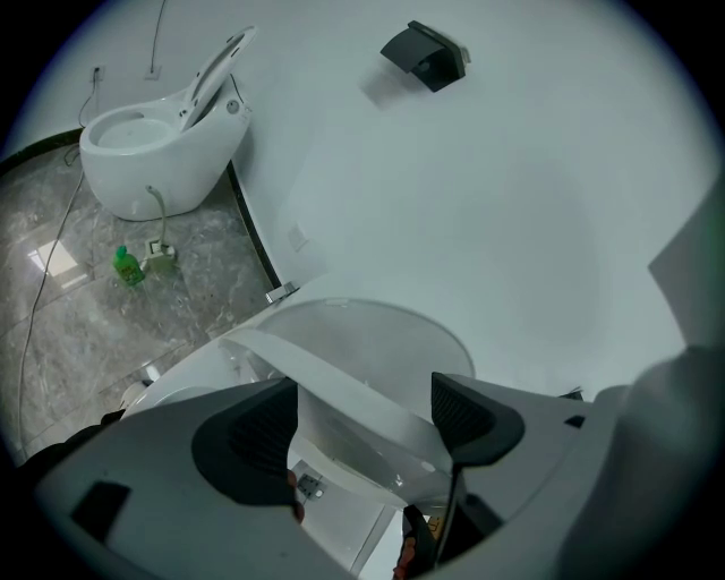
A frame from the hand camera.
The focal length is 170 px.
Q: Which object has the greater depth, the point at (x=291, y=423) or the point at (x=437, y=229)?
a) the point at (x=291, y=423)
b) the point at (x=437, y=229)
A: b) the point at (x=437, y=229)
Q: Work out whether the point at (x=449, y=232) or the point at (x=324, y=320) is the more distant one.
a) the point at (x=324, y=320)
b) the point at (x=449, y=232)
A: b) the point at (x=449, y=232)
Q: is the point at (x=517, y=273) closer than 0.2 m to the camera
a) No
b) Yes
A: a) No
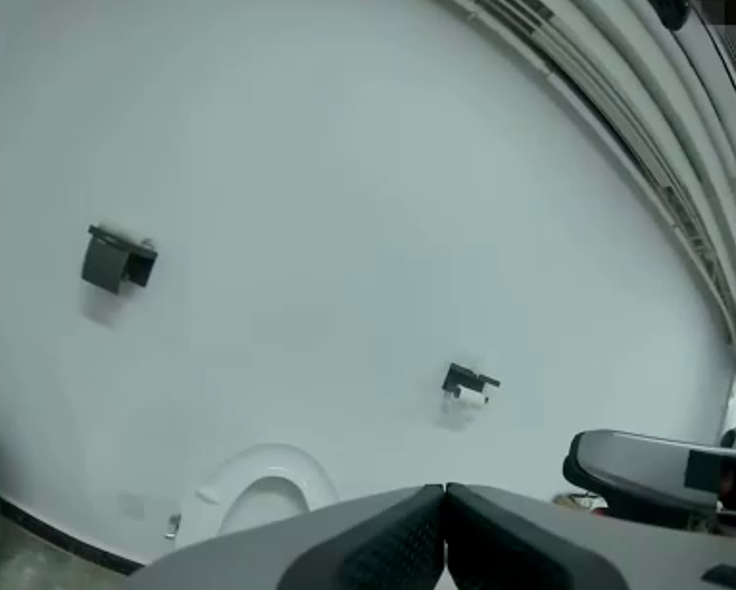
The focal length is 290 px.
Q: Which object has the greater depth, the point at (x=210, y=427) or the point at (x=554, y=318)?
a) the point at (x=554, y=318)
b) the point at (x=210, y=427)
A: a) the point at (x=554, y=318)
Q: Work out whether the point at (x=300, y=296) or the point at (x=615, y=260) is the more distant one.
a) the point at (x=615, y=260)
b) the point at (x=300, y=296)
A: a) the point at (x=615, y=260)
Q: is the point at (x=252, y=417) closer than 0.4 m to the camera
a) Yes
b) No
A: b) No
